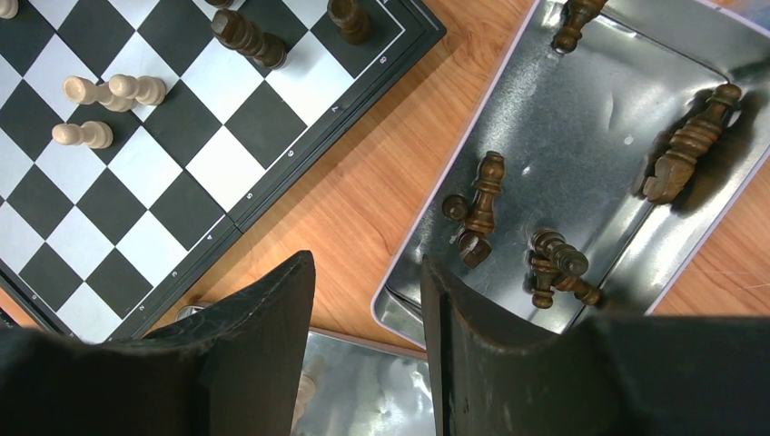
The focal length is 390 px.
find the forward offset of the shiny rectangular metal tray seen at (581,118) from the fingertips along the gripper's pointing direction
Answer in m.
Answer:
0.094m
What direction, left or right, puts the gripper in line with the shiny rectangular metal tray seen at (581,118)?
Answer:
right
